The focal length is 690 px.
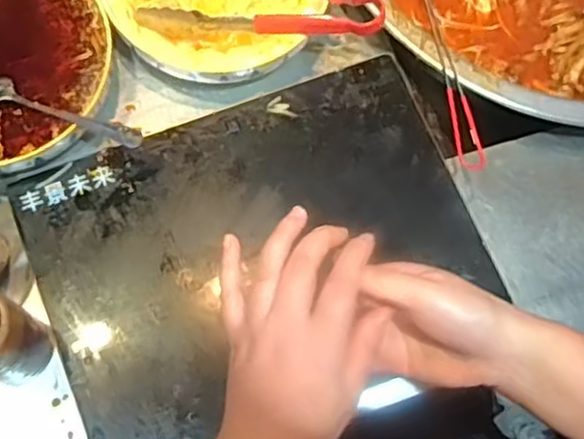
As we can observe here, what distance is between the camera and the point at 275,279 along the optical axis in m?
0.405

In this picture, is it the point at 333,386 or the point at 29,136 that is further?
the point at 29,136

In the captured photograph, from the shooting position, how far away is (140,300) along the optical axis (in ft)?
2.028

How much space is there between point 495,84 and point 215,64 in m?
0.274

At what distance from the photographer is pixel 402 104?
699 mm

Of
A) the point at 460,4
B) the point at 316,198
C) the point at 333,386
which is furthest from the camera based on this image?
the point at 460,4

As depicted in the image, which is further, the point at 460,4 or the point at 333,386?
the point at 460,4

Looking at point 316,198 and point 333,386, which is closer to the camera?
point 333,386

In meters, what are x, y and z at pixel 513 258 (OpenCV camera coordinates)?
(0.216, 0.038, 0.679)

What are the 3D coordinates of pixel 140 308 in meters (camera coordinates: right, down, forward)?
(-0.135, 0.080, 0.616)

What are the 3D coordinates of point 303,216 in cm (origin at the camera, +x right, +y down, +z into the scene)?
(0.7, -0.2, 42.1)

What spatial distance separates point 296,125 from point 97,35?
20.7 centimetres

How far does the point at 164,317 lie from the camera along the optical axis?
24.25 inches

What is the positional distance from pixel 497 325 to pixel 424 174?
0.287m

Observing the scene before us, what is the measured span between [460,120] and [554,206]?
142 mm

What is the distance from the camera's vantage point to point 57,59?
2.173 ft

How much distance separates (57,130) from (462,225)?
0.391 meters

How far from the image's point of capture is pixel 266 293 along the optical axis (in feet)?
1.325

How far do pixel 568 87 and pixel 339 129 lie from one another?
235 mm

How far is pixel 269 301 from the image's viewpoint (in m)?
0.402

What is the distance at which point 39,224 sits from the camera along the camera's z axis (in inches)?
24.78

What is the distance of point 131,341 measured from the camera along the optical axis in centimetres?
60.7

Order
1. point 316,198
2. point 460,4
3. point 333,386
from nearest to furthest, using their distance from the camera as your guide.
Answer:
point 333,386 → point 316,198 → point 460,4
